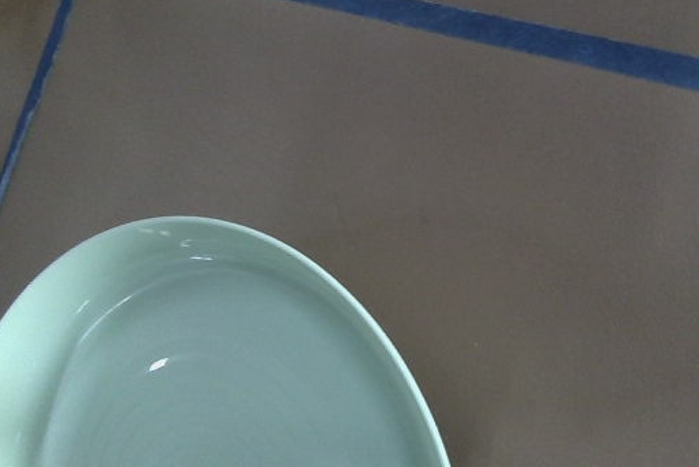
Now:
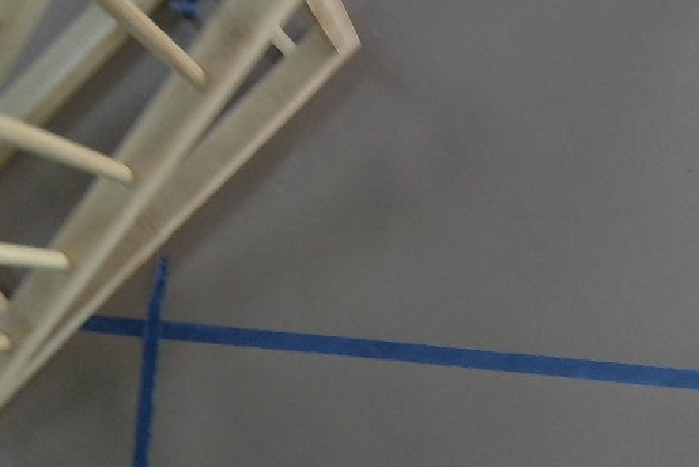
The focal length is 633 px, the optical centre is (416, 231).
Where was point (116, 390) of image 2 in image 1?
[39, 11]
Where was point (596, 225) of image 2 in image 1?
out of view
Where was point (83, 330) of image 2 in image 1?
out of view
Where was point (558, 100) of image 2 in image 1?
out of view
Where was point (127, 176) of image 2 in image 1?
out of view
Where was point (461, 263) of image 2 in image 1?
out of view
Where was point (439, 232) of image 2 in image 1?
out of view
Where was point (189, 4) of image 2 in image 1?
out of view
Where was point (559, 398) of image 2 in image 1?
[535, 90]
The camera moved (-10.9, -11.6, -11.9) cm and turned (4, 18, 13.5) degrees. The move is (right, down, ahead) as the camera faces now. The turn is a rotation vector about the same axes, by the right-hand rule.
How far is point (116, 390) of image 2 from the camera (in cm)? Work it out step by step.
Same point in image 1: (39, 11)
Lens distortion: small
Corrected for the turn = (39, 11) rotated by (-4, -18, -13.5) degrees = (-347, 147)
Disparity in x = -347 − 116 = -463 px
Pixels from centre = -347 − 416 = -763 px
Depth = (focal length × move right − pixels from centre × move ahead) / disparity = (633 × (-10.9) − (-763) × (-11.9)) / (-463) = (-6899.7 − 9079.7) / (-463) = -15979.4 / (-463) = 34.5 cm
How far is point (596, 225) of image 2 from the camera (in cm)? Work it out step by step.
Same point in image 1: out of view, so can't triangulate
Depth ≈ 33.3 cm
